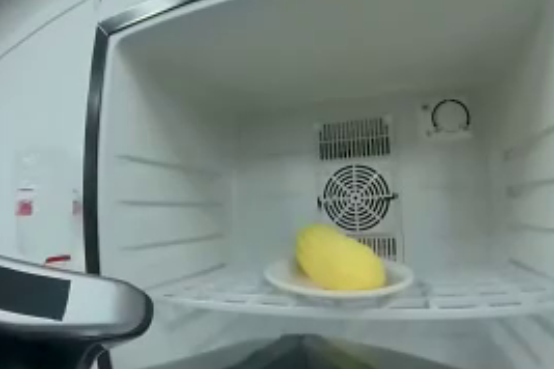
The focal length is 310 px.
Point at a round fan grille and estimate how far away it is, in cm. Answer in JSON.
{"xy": [357, 195], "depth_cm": 37.1}
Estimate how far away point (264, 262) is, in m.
0.404
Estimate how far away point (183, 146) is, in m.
0.330
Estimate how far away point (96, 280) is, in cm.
12.2
